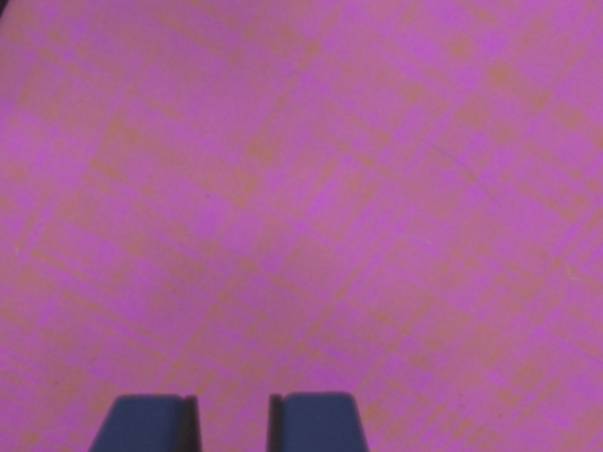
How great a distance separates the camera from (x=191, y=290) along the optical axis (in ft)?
0.594

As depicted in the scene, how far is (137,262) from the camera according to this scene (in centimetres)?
17.8

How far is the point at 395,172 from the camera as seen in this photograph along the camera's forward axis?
0.167 meters

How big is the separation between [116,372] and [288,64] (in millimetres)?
92

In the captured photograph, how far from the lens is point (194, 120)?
162 millimetres

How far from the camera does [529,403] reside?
0.195 meters

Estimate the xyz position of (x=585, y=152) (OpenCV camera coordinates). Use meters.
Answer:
(0.063, -0.016, 0.164)

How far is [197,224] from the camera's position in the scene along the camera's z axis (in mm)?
173

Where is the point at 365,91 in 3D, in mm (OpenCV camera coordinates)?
(14, -29, 159)

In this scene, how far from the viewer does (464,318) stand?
7.25 inches

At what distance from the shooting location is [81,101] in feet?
0.526

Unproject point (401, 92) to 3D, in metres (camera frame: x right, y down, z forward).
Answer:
(0.022, -0.029, 0.159)

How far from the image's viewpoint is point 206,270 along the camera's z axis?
0.179 meters
